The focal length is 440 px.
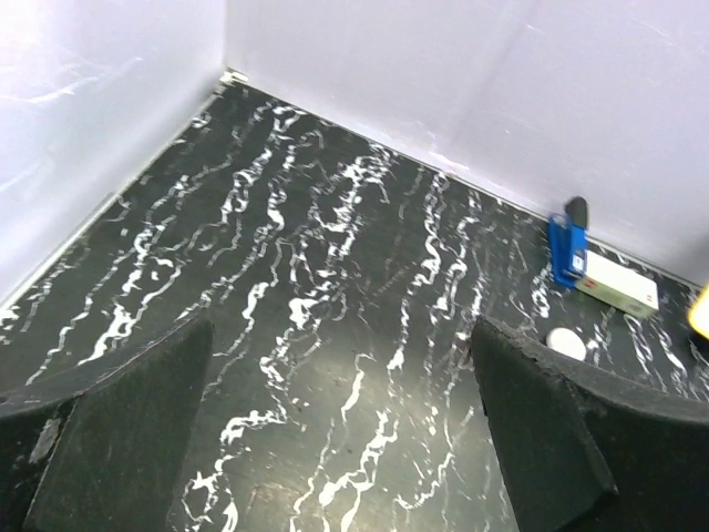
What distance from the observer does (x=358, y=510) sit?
40.1 centimetres

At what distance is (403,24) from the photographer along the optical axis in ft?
1.98

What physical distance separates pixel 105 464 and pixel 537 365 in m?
0.09

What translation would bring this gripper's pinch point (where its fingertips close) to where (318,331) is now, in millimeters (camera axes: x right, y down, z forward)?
(-30, 52, 345)

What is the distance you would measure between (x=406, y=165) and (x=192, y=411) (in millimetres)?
627

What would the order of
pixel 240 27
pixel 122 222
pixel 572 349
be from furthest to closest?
pixel 240 27 > pixel 572 349 > pixel 122 222

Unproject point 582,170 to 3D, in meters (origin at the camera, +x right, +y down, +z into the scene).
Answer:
(0.371, -0.156, 0.678)

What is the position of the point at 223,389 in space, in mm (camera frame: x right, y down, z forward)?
(-122, 119, 430)

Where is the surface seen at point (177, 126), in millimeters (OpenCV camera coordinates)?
(-239, -202, 613)

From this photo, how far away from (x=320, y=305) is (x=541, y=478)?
42.5 centimetres

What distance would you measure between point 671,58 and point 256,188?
1.823ft

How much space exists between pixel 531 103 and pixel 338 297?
405 millimetres

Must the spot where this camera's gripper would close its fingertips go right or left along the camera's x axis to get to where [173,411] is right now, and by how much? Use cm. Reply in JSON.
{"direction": "left", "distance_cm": 4.5}

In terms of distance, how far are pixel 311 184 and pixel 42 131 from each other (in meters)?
0.32

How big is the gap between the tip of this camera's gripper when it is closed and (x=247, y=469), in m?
0.31

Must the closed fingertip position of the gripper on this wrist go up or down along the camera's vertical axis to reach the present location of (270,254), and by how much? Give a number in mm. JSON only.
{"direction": "up", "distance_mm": 37}

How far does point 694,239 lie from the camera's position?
710 millimetres

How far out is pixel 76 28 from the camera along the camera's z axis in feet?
1.31

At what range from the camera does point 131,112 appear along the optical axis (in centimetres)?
53.1

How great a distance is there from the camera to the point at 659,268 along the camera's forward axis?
73.8 centimetres

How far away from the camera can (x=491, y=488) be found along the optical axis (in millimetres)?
446

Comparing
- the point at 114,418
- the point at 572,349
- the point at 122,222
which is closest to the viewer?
the point at 114,418

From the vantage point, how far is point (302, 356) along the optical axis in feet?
1.55

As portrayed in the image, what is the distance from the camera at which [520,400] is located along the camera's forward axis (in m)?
0.11

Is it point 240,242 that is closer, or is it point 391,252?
point 240,242

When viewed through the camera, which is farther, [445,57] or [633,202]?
[633,202]

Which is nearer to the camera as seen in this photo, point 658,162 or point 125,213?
point 125,213
